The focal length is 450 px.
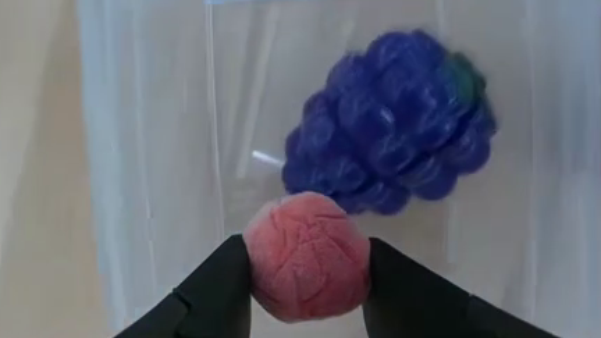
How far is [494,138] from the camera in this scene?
6.27 inches

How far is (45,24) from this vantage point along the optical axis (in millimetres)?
165

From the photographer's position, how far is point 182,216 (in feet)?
0.542

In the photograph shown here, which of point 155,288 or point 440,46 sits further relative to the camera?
point 155,288

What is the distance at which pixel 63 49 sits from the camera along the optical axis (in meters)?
0.165

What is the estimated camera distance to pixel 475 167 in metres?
0.121

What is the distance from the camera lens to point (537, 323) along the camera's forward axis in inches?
6.36

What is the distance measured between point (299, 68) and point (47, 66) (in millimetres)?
95

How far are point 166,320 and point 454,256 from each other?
123 mm

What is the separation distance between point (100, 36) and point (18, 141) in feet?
0.169

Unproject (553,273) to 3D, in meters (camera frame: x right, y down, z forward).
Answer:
(0.088, 0.036, 0.161)

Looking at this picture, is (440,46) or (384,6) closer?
(440,46)

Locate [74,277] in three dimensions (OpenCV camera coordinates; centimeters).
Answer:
(-8.8, 4.2, 16.8)

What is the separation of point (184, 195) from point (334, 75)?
0.074 metres

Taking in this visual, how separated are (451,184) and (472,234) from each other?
0.153ft

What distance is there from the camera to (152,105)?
0.164 m

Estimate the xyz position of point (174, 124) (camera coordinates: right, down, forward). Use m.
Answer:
(-0.047, -0.016, 0.164)

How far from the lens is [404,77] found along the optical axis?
0.381 feet

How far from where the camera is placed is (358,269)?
0.094m

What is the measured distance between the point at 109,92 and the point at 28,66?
34 millimetres
